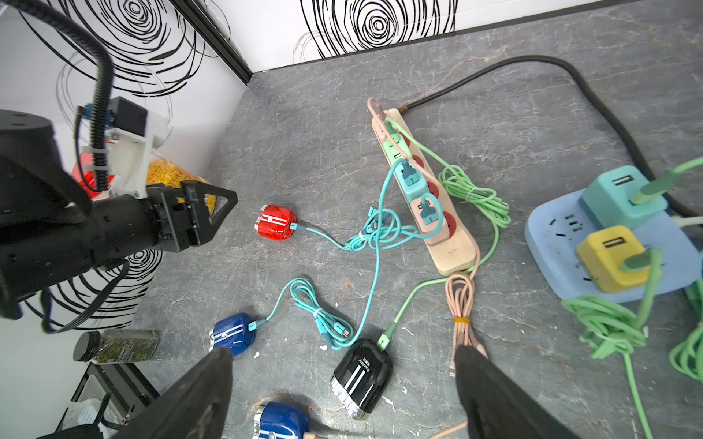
- Name the horizontal side of the gripper, as seen in the picture, where the blue power block @ (230,334) is.
- Left.
- Looking at the image, are the gripper's fingertips to the left or to the right of the power strip @ (452,253)?
- Left.
- Would the fingertips overshoot the level of the blue power block @ (230,334) were the gripper moved 30 cm forward along its axis?
- Yes.
